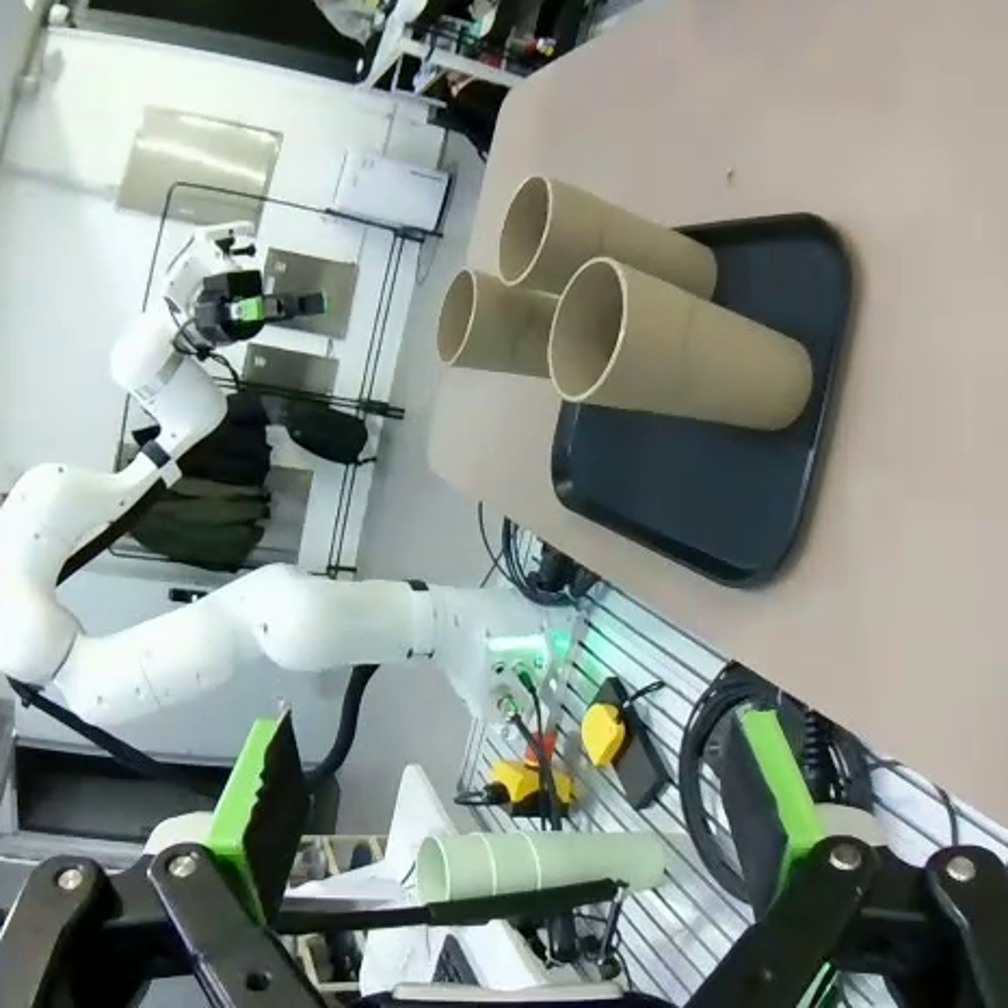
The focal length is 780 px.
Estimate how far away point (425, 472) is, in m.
3.648
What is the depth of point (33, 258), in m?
3.597
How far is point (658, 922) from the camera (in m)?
0.750
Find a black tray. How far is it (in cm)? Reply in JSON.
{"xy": [708, 494], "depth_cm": 57.3}
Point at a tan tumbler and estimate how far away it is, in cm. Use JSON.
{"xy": [641, 342], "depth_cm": 41.3}
